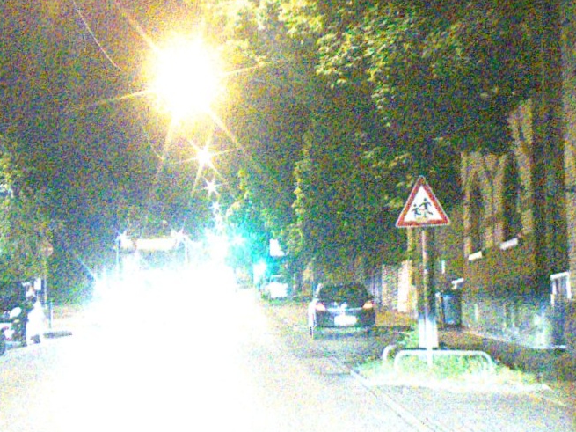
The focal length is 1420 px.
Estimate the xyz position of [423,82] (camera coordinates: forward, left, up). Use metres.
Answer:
(20.23, -1.91, 1.80)

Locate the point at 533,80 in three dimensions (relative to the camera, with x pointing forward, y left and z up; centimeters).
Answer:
(2353, -404, 212)

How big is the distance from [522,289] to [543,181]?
7.83 ft

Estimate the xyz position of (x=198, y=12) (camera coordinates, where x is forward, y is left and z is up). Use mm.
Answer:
(22724, 1422, 3068)

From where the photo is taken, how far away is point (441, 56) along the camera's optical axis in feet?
64.0

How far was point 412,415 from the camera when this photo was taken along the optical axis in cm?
1631

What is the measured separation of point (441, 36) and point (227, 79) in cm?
369

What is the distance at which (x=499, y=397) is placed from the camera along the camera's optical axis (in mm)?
18283

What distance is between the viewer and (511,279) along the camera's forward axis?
3147cm

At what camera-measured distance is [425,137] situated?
21708 millimetres

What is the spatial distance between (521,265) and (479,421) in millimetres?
15517

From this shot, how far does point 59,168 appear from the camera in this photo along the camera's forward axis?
2684 inches

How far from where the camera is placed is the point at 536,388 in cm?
1910

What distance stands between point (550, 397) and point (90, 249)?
5145 cm

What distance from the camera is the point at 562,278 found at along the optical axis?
27.1 meters

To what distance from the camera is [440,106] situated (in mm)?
19930
